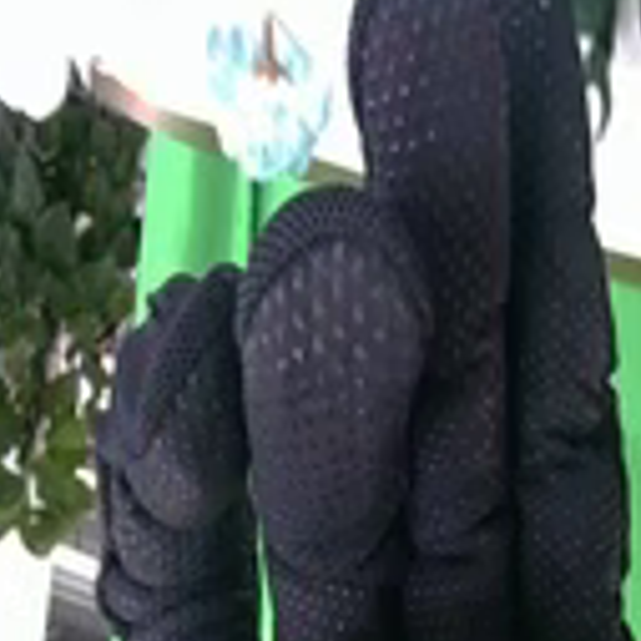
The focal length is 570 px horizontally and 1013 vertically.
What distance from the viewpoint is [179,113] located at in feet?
1.19

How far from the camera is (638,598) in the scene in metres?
1.01

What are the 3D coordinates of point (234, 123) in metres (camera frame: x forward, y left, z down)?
(0.214, 0.029, -0.039)

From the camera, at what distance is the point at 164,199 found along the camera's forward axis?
51.18 inches

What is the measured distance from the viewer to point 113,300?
104.94 inches

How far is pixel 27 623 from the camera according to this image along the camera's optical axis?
10.486 feet

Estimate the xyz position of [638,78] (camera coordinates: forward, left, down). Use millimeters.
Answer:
(159, -95, -41)

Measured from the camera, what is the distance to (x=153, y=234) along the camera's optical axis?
4.281ft

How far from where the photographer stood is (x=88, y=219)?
2.66m

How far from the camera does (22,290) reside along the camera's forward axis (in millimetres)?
2585

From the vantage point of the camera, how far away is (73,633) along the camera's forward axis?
4.07 m

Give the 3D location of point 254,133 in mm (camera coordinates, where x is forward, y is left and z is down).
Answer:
(212, 22, -37)
